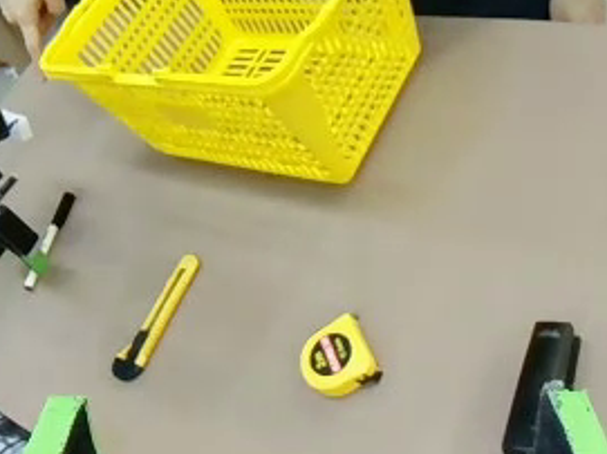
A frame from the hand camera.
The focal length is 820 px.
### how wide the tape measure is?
0.058 m

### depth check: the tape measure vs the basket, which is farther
the basket

